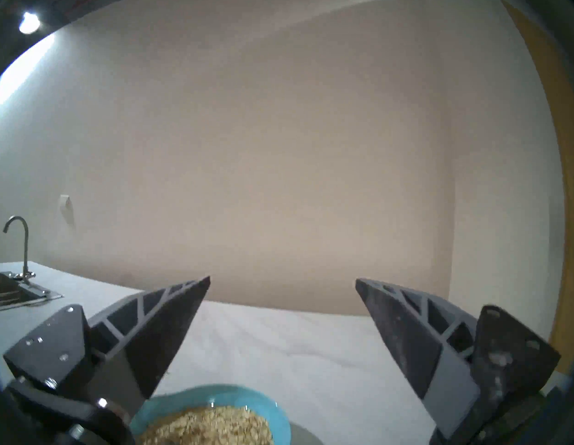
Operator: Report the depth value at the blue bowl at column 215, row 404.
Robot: 34.2 centimeters
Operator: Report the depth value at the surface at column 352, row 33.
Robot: 101.4 centimeters
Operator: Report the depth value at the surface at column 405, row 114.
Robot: 101.5 centimeters
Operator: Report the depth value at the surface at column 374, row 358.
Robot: 57.4 centimeters
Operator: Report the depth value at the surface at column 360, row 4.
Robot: 100.0 centimeters
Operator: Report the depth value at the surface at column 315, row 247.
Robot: 104.4 centimeters
